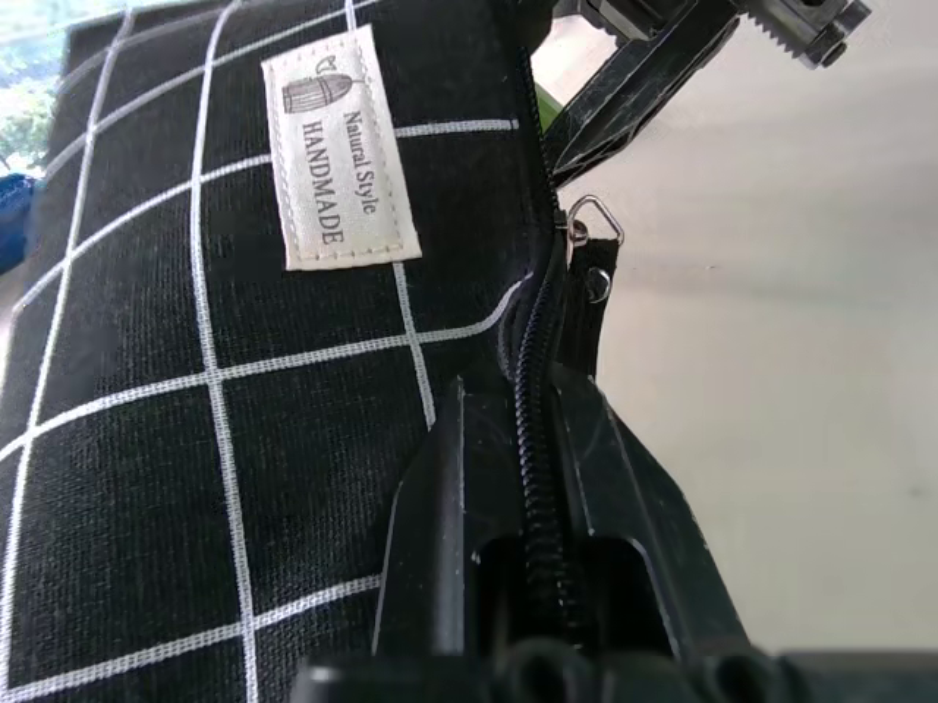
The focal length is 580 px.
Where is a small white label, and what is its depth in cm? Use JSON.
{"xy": [346, 218], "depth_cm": 11.0}
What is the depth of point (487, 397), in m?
0.082
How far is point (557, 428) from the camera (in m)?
0.074
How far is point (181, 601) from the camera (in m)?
0.086
